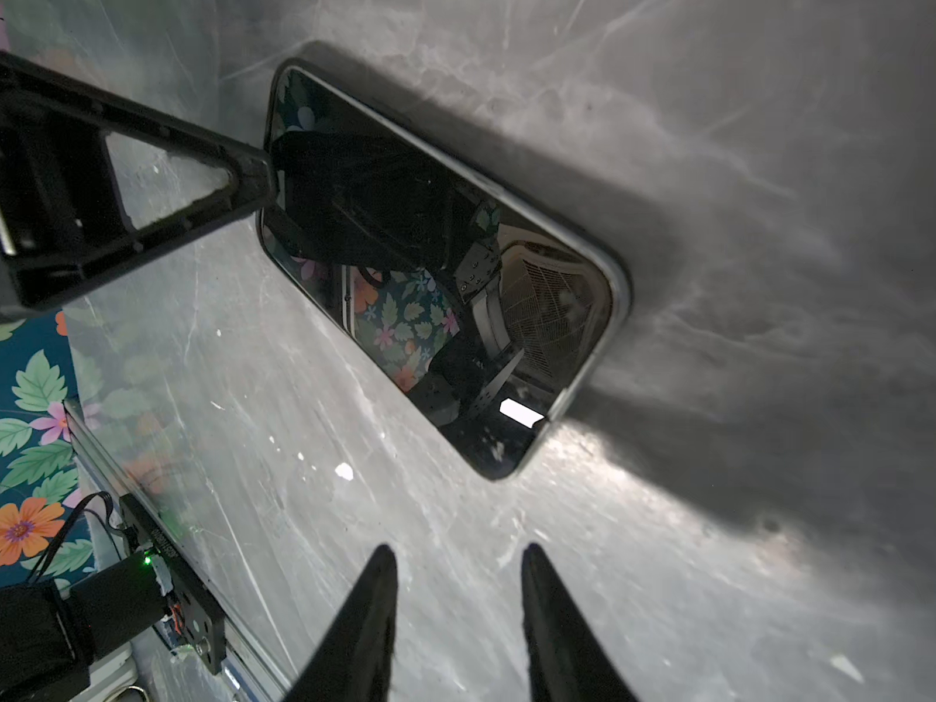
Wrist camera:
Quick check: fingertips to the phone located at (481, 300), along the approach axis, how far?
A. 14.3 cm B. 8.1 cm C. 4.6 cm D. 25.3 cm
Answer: C
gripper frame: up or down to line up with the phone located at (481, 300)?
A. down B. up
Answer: B
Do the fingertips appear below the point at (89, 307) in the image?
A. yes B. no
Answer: A
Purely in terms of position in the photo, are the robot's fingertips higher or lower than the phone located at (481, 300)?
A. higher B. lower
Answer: B
